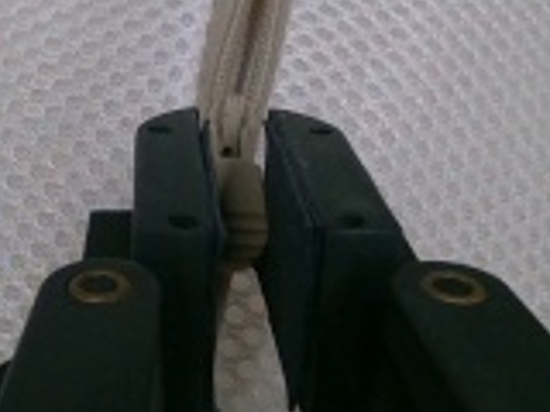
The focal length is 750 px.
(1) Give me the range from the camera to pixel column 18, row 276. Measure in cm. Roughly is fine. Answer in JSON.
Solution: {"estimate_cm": 13}
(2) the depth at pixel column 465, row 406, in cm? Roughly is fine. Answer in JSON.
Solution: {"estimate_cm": 6}
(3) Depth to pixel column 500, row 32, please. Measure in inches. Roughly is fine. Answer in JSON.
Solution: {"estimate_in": 6}
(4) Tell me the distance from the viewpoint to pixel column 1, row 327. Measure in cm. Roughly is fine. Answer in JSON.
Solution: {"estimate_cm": 13}
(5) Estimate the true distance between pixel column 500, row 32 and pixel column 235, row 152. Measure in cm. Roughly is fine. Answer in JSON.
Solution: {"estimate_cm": 7}
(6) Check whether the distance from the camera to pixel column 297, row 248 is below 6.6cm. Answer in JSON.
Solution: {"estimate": false}
